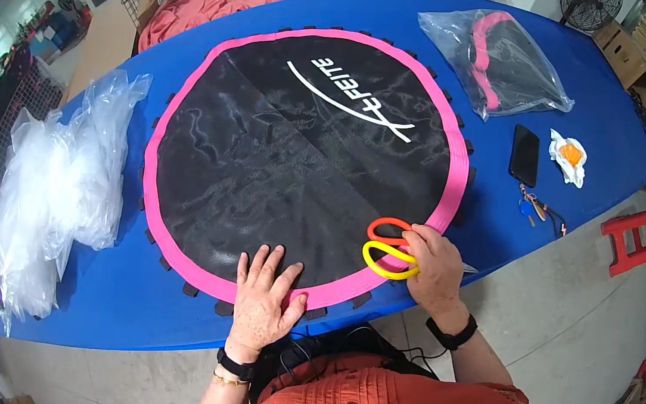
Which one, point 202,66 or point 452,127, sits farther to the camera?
point 202,66

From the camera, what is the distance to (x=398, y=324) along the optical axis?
1.041 m

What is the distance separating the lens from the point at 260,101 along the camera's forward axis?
56.8 cm

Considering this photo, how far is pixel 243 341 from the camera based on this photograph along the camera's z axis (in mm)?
360

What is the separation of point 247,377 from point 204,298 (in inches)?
6.34

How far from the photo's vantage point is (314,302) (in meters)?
0.411

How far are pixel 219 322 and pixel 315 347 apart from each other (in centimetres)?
20.7

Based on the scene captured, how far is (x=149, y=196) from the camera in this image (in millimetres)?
502

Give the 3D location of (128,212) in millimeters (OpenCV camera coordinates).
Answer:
(-454, 16, 498)

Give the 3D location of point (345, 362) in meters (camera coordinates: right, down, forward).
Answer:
(0.037, 0.287, 0.415)

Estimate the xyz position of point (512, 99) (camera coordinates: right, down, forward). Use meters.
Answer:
(0.458, -0.265, 0.496)

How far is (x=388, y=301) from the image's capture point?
16.91 inches

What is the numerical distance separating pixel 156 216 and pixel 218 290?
0.724 ft

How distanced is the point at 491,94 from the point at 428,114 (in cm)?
17.5

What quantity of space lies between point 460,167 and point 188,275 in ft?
1.792

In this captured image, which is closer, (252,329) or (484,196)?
(252,329)

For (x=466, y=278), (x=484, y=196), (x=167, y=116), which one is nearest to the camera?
(x=466, y=278)

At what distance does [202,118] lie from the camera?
1.865 feet

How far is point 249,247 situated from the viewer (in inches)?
18.04

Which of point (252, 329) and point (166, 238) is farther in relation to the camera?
point (166, 238)

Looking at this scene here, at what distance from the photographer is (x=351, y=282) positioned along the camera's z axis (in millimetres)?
423

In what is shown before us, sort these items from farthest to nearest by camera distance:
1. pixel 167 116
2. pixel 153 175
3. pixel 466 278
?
pixel 167 116, pixel 153 175, pixel 466 278

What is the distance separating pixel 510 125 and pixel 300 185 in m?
0.509
